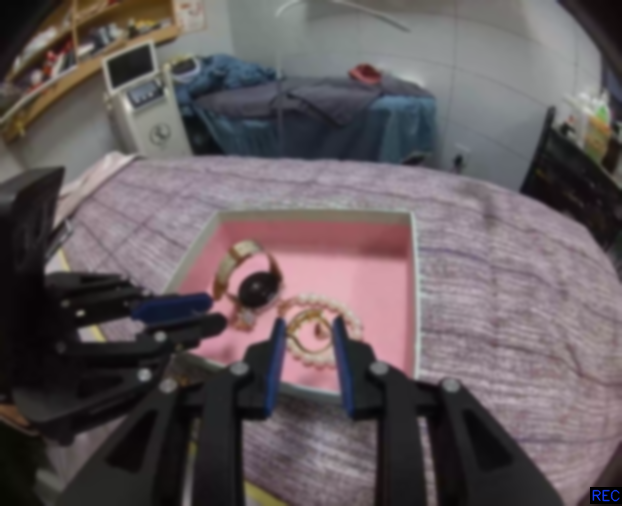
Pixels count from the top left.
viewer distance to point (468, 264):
190 mm
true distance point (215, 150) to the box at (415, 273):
1829 mm
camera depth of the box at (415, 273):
146 mm
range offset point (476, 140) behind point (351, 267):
623 mm
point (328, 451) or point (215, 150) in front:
Point (328, 451)
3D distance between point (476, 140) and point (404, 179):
987 mm
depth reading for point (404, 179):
302 mm
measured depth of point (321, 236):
230 mm
